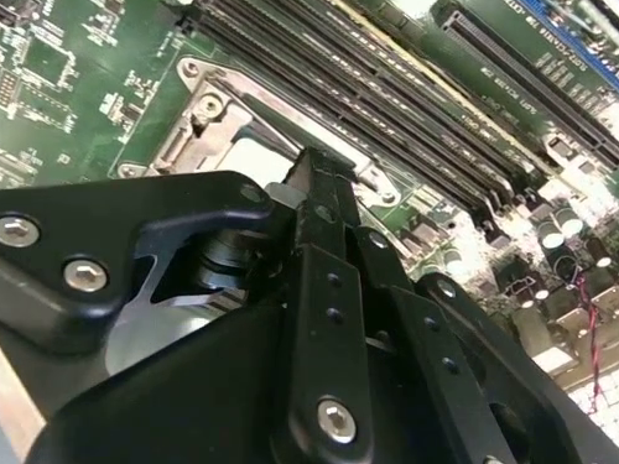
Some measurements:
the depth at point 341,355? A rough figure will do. Approx. 76 mm.
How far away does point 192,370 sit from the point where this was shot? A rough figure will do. Approx. 68 mm.
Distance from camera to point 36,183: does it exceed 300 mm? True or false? False.
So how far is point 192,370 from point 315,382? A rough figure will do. Approx. 17 mm.
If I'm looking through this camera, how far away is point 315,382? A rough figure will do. Approx. 68 mm.
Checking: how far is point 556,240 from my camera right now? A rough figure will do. Approx. 209 mm.
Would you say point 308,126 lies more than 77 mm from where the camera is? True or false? True.
